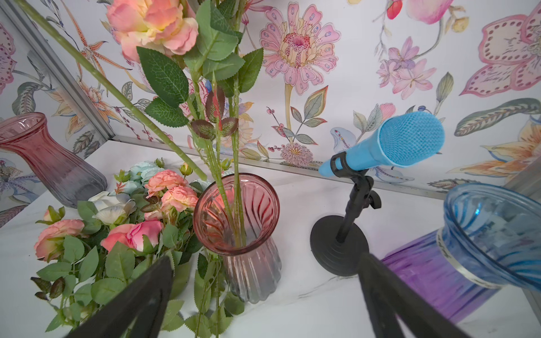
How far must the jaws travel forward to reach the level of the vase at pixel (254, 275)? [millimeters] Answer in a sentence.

Along the tool axis, the vase at pixel (254, 275) sits beyond the tool tip by 106 millimeters.

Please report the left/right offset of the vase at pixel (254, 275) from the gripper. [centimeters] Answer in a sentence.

With respect to the gripper tips, the lateral displacement of the vase at pixel (254, 275) is 1.5 centimeters to the left.

